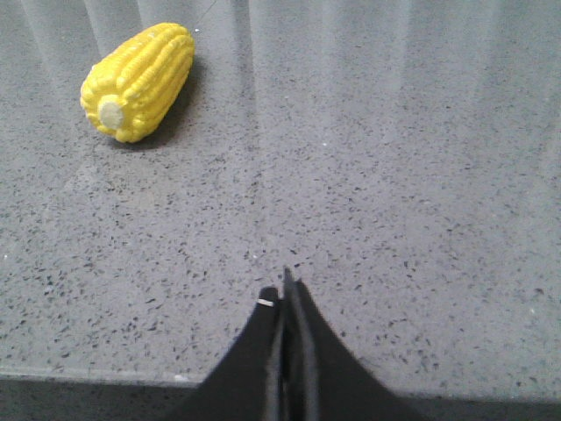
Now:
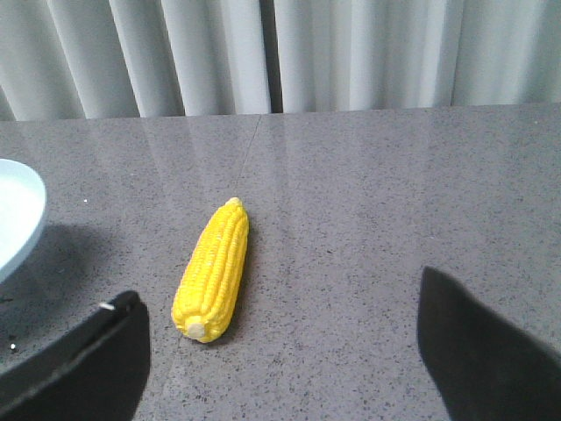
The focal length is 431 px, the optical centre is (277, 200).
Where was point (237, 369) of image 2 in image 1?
[167, 167]
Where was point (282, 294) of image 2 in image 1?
[232, 111]
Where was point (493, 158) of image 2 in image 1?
[480, 16]
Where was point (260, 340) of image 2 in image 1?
[200, 145]
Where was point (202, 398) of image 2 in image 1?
[116, 190]
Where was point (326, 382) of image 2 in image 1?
[280, 174]
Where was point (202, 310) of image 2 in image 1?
[118, 84]
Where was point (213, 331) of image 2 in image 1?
[136, 122]
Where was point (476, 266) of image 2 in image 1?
[466, 85]
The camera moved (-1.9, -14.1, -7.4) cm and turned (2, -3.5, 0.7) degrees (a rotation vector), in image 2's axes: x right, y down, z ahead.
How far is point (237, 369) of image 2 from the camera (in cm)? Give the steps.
In image 1: (167, 167)
Lens distortion: small
Corrected for the turn = (167, 167) rotated by (-2, 3.5, -0.7) degrees = (195, 184)
Parallax in y = 184 - 369 = -185 px
Pixels from centre = 184 - 200 = -16 px
Depth = (focal length * move down - pixels from centre * move ahead) / parallax = (431 * (-14.1) - (-16) * (-7.4)) / (-185) = (-6077.1 - 118.4) / (-185) = -6195.5 / (-185) = 33.5 cm
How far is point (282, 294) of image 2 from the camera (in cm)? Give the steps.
In image 1: (232, 111)
Lens distortion: small
Corrected for the turn = (232, 111) rotated by (-2, 3.5, -0.7) degrees = (258, 127)
Parallax in y = 127 - 294 = -167 px
Pixels from centre = 127 - 200 = -73 px
Depth = (focal length * move down - pixels from centre * move ahead) / parallax = (431 * (-14.1) - (-73) * (-7.4)) / (-167) = (-6077.1 - 540.2) / (-167) = -6617.3 / (-167) = 39.6 cm
